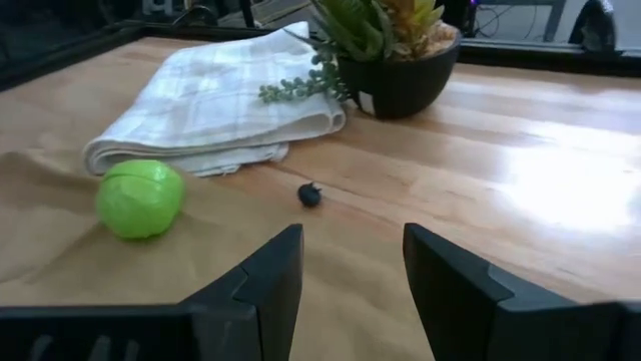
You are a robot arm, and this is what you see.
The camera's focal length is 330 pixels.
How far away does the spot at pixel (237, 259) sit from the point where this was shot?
Roughly 18.6 centimeters.

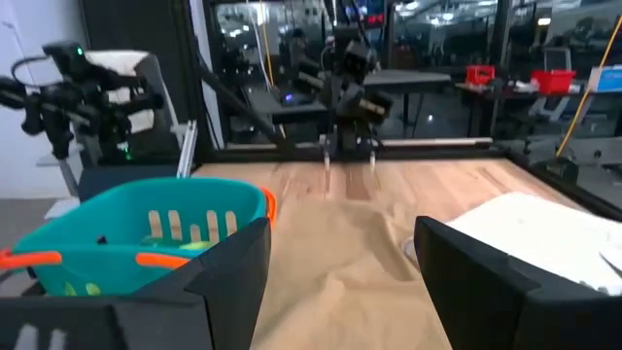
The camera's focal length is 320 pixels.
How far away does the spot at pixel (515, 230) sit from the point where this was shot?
Roughly 40.8 centimeters.

